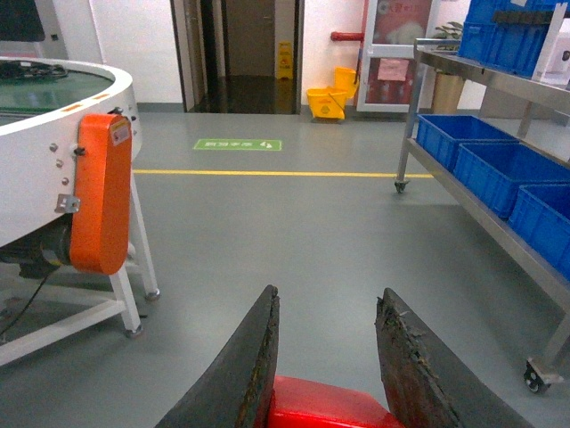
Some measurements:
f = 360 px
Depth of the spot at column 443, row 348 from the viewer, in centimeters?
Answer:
Maybe 7.6 centimeters.
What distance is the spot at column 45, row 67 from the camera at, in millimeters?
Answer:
1641 millimeters or so.
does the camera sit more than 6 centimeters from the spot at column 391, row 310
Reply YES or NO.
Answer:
YES
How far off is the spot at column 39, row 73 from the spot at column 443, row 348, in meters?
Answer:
Best guess: 1.956 meters.
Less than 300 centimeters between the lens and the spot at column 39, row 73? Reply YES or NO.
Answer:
YES
